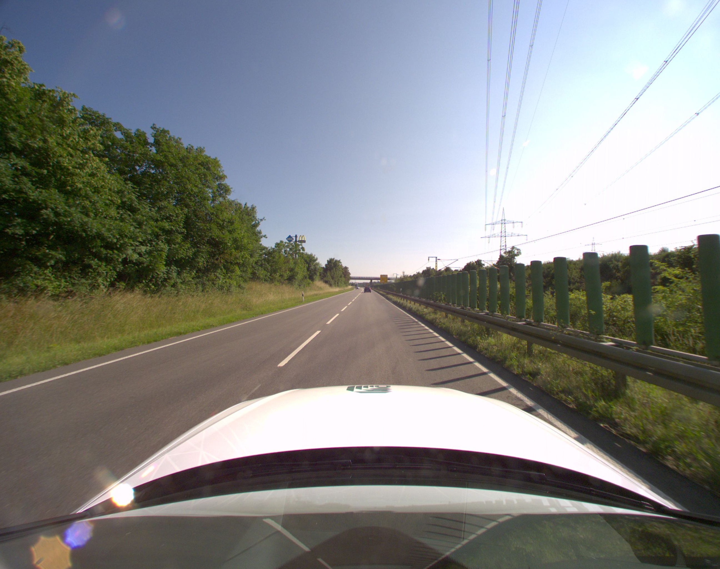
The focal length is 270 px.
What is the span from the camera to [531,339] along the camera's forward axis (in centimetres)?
490

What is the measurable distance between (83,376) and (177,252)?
10.8m

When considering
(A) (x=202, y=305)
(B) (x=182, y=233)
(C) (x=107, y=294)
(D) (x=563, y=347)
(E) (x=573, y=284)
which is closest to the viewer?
(D) (x=563, y=347)

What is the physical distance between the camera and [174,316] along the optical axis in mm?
12040

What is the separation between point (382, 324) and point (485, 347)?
5.16 metres

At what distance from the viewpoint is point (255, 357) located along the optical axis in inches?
239

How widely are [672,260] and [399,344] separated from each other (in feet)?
152

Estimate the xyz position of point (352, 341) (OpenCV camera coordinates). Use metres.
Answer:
(-0.35, 1.62, 7.61)

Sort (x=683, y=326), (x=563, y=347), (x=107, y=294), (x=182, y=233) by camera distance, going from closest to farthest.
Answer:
(x=563, y=347)
(x=683, y=326)
(x=107, y=294)
(x=182, y=233)

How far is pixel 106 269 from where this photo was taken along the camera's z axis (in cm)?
1139

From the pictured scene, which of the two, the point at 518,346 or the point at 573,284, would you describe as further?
the point at 573,284

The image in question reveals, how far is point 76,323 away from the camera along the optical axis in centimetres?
837

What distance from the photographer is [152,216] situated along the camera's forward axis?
39.6 feet

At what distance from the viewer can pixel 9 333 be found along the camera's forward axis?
694cm

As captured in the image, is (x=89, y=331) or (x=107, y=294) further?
(x=107, y=294)

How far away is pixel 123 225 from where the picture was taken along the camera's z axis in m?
10.3

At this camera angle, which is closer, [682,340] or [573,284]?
[682,340]

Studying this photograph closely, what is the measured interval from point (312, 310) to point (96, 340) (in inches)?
454

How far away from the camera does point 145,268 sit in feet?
40.7

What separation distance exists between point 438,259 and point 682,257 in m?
29.2

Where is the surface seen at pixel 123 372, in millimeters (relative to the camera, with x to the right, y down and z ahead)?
(-4577, 1677, 5104)

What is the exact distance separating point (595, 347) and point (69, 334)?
12066mm

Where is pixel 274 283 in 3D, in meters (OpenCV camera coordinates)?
(-10.77, 0.05, 31.91)
